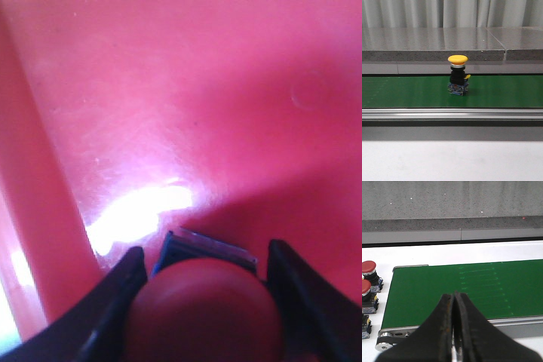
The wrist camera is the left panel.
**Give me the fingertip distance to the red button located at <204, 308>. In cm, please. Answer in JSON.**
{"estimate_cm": 3.4}

